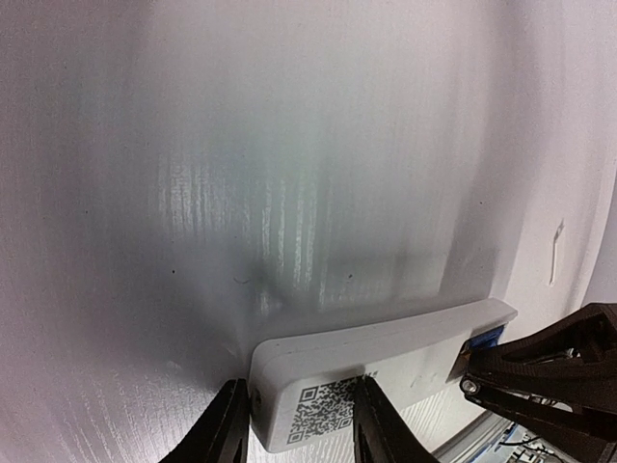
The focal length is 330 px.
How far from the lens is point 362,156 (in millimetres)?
96

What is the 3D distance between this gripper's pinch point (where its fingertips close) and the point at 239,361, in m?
0.021

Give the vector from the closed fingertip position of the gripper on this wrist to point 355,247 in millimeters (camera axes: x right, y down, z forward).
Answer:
(18, -46, 11)

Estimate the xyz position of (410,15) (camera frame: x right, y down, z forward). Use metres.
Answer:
(0.037, -0.071, 0.091)

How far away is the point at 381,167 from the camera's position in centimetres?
10.1

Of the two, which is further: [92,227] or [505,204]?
[505,204]

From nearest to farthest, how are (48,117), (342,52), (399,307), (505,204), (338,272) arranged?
(48,117) < (342,52) < (338,272) < (399,307) < (505,204)

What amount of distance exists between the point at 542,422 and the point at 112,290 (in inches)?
6.60

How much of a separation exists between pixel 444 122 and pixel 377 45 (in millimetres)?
42

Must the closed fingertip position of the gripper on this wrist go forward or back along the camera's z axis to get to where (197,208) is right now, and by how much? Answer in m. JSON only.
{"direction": "back", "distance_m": 0.017}

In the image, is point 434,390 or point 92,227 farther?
point 434,390

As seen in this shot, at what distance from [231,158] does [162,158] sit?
0.017 metres

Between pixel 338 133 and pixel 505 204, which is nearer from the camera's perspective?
pixel 338 133

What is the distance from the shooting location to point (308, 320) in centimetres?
10.3

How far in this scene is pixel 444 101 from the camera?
0.108 metres

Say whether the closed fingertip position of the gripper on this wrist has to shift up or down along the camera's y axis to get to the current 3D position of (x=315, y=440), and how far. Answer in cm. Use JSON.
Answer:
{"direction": "down", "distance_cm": 1.9}

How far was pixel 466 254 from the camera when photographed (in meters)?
0.141

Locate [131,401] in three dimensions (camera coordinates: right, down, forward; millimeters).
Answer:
(-50, 52, 79)

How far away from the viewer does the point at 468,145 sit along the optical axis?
12.2cm

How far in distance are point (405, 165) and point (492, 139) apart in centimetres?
6.2

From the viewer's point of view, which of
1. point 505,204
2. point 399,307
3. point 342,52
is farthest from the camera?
point 505,204

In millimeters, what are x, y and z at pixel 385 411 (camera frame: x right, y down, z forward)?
(21, 46, 71)

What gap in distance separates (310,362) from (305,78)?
78 mm

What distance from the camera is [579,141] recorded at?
0.700ft

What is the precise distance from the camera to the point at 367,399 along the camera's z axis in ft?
0.255

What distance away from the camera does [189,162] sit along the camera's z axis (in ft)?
0.237

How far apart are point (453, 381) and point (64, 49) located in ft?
0.594
